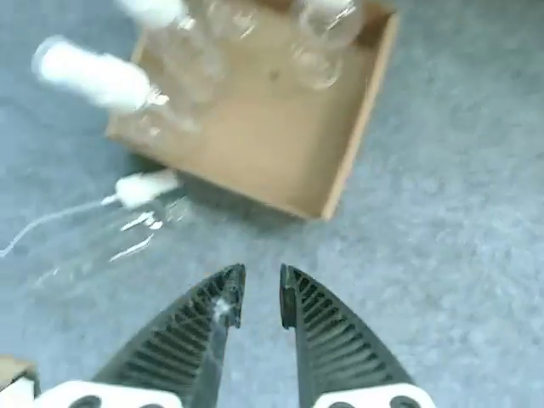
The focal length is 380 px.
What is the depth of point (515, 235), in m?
0.287
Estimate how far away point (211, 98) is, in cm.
28.7
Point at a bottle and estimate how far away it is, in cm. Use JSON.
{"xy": [114, 84], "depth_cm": 16.8}
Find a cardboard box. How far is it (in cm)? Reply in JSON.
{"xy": [278, 144], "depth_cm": 28.7}
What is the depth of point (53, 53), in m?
0.145
